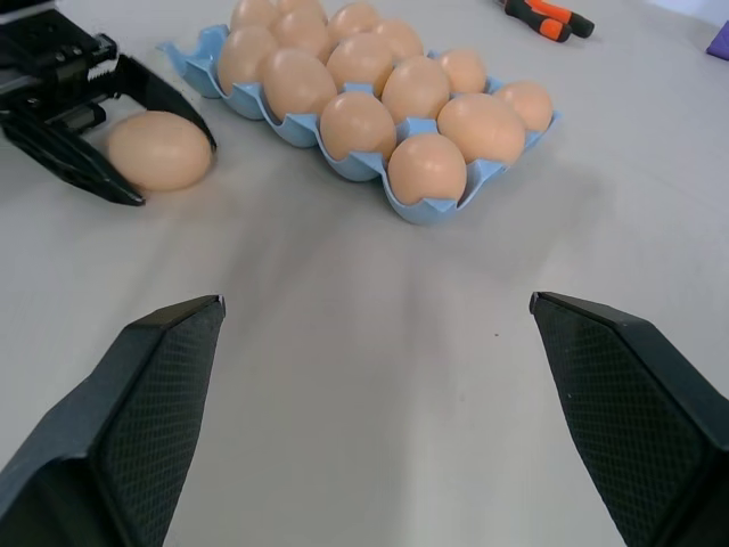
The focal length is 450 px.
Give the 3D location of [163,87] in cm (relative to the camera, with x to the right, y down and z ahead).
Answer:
(-11.0, -10.4, 25.0)

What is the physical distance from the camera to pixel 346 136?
0.24 meters

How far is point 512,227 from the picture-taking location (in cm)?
25.4

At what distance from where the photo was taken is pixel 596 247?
9.72 inches

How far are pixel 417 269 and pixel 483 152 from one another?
77 millimetres

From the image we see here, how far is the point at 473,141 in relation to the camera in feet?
0.80

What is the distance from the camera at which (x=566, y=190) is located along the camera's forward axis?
11.10 inches

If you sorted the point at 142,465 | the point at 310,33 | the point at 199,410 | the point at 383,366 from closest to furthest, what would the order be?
the point at 142,465 → the point at 199,410 → the point at 383,366 → the point at 310,33

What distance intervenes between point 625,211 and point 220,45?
284 millimetres

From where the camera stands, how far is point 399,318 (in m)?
0.20

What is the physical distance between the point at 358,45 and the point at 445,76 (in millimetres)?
58

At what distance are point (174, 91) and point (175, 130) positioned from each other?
4.0 centimetres

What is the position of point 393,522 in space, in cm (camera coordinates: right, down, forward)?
(1.1, 8.2, 14.6)

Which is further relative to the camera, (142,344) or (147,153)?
(147,153)

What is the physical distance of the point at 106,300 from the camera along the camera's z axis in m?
0.20

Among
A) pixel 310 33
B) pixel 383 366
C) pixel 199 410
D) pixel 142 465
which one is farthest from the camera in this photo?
pixel 310 33

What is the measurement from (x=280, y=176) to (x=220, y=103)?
0.09m

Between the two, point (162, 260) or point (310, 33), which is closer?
point (162, 260)

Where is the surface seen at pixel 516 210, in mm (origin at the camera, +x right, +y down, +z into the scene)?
(92, -37, 264)

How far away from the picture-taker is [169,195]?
24.4 cm

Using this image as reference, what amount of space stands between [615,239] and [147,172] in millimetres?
253

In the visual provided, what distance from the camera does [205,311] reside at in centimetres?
9.1

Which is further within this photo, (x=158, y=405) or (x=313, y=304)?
(x=313, y=304)
